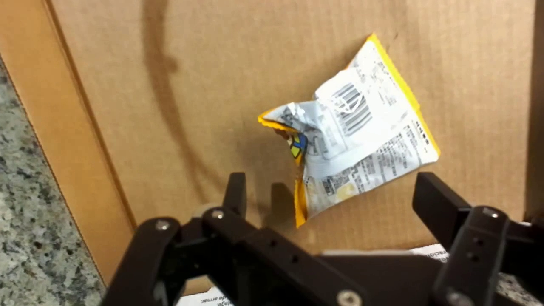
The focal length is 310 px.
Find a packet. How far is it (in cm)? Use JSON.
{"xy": [355, 132], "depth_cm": 17.2}
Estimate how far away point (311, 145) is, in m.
0.18
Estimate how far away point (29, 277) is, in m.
0.23
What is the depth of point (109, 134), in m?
0.20
